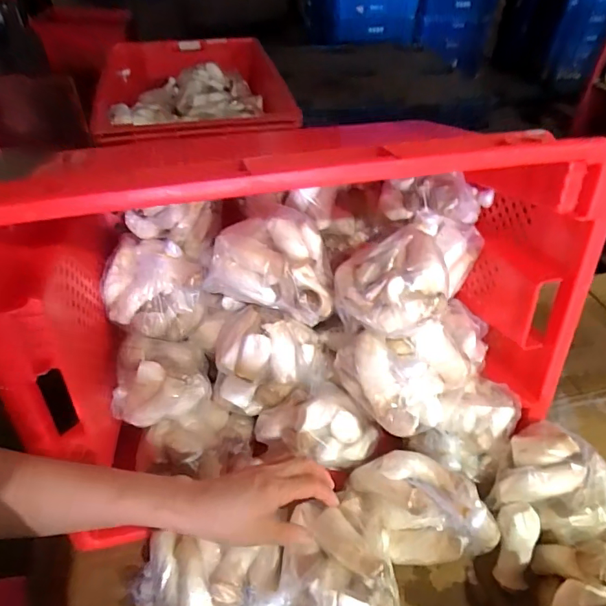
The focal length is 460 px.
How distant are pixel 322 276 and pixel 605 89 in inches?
85.77

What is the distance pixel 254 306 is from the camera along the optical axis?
1.937 feet

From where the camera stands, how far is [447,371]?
1.772 ft

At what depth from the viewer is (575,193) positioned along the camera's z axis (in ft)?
1.594

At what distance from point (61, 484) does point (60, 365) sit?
110 millimetres

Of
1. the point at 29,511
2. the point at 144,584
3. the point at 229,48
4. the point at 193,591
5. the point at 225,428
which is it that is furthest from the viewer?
the point at 229,48

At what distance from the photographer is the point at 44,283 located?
1.376ft

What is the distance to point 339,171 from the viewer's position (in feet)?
1.309

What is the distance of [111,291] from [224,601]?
38.2 cm

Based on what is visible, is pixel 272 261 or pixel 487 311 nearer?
pixel 272 261

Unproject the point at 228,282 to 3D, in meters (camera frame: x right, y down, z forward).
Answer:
(-0.089, -0.025, 0.557)

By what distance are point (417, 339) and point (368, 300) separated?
8.7 cm

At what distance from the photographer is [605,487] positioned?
552 mm

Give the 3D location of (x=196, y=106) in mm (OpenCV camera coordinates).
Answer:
(-270, -499, 1176)

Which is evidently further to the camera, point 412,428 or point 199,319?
point 199,319

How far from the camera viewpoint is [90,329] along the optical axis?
0.552 meters

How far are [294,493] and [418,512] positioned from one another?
16.9 centimetres

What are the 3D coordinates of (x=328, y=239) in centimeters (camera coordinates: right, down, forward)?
(3.7, -9.3, 67.3)

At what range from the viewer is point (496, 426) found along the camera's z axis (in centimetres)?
57.5

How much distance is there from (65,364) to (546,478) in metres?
0.537

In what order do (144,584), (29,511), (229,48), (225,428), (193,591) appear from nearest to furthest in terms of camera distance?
(29,511), (193,591), (144,584), (225,428), (229,48)

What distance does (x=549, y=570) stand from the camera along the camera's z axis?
540mm
